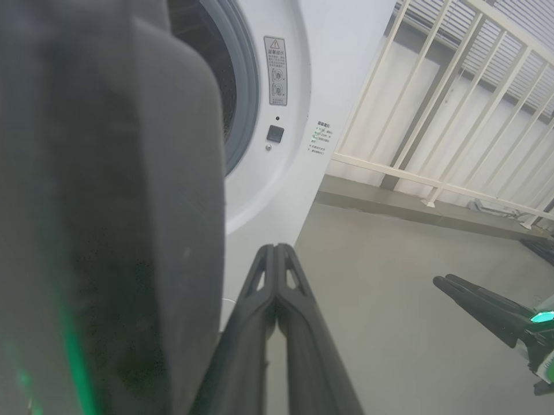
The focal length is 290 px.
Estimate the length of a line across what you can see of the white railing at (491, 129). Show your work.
Real span ≈ 69.5 cm
Edges: (460, 194), (535, 39)
Apparent span = √((535 - 460)² + (194 - 39)²) = 172 px
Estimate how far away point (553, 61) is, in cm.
110.8
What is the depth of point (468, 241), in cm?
140.7
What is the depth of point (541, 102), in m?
1.271
